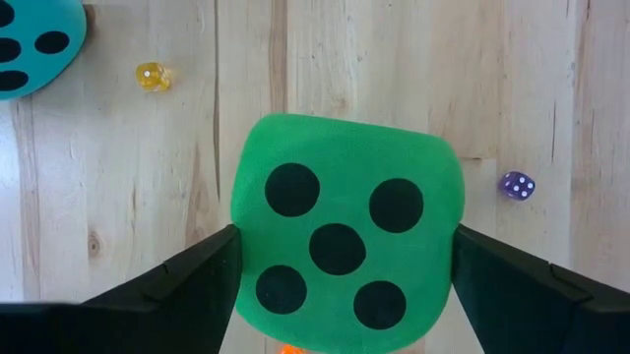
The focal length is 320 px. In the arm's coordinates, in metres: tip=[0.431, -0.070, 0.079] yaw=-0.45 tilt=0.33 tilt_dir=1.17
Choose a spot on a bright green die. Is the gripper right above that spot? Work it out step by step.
Bright green die: pixel (345, 231)
Where the gripper would land: (347, 235)
Gap right in the picture ≈ -0.001 m
Gap up in the picture ≈ 0.003 m
Picture right, in the arm's axes = (cos(yaw), sin(yaw)) = (cos(-0.45), sin(-0.45)) = (0.900, -0.435)
Picture up, in the arm's axes = (-sin(yaw), cos(yaw)) = (0.435, 0.900)
Move = gap right * picture right + gap up * picture up = -0.001 * (0.900, -0.435) + 0.003 * (0.435, 0.900) = (0.000, 0.003) m
Goal = tip + move = (0.431, -0.070) + (0.000, 0.003) = (0.431, -0.067) m
Distance to move = sqrt(0.000^2 + 0.003^2) = 0.003 m
Lined up (within 0.02 m)? 0.003 < 0.02, so yes
